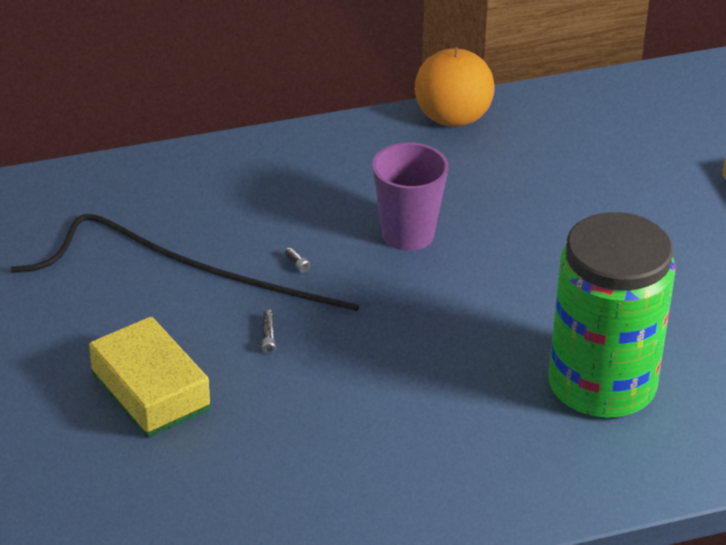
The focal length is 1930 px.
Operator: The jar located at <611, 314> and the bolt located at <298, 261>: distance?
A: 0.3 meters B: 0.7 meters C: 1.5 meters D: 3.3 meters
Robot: A
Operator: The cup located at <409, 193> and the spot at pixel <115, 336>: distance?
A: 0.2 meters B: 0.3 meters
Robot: B
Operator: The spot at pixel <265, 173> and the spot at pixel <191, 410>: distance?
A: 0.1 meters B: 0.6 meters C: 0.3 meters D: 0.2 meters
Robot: C
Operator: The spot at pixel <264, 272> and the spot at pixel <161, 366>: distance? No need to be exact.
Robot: 0.2 meters.
